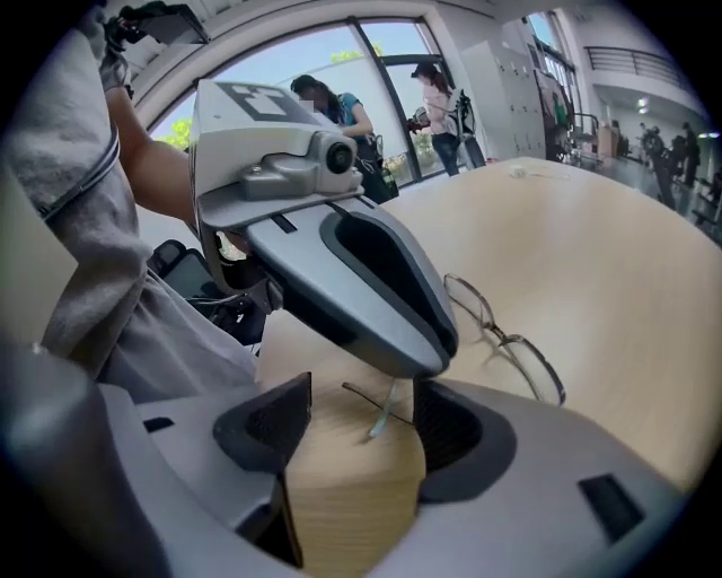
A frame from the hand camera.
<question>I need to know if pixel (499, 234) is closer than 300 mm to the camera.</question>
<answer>Yep</answer>
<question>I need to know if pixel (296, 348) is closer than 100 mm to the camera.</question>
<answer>Nope</answer>
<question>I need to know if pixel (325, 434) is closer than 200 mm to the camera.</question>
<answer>Yep</answer>
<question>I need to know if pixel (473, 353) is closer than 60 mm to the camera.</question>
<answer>Nope</answer>
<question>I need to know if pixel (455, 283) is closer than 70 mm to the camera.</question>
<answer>Nope</answer>
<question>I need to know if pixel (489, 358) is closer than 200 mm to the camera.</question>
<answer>Yep</answer>
